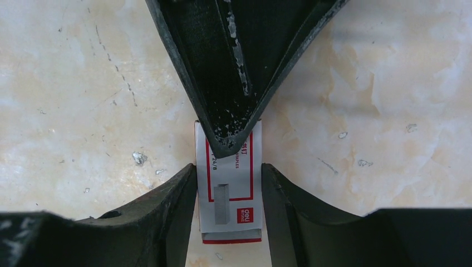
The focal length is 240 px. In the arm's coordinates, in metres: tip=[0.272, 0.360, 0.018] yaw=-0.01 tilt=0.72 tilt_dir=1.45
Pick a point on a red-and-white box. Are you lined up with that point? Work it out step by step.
Red-and-white box: at (228, 175)
Where the gripper would land if lowered straight down: (229, 168)
Error right in the image: about -0.001 m
Error up in the image: about -0.003 m
Image right, in the arm's axes = (cos(yaw), sin(yaw)) = (cos(-0.01), sin(-0.01)) = (1.000, -0.010)
Image up, in the arm's axes = (-sin(yaw), cos(yaw)) = (0.010, 1.000)
Move = error right * image right + error up * image up = -0.001 * (1.000, -0.010) + (-0.003) * (0.010, 1.000) = (-0.001, -0.003) m
Target = tip + move = (0.272, 0.360) + (-0.001, -0.003) = (0.271, 0.357) m
Distance to move = sqrt((-0.001)^2 + (-0.003)^2) = 0.003 m
Lined up (within 0.02 m)? 0.003 < 0.02, so yes
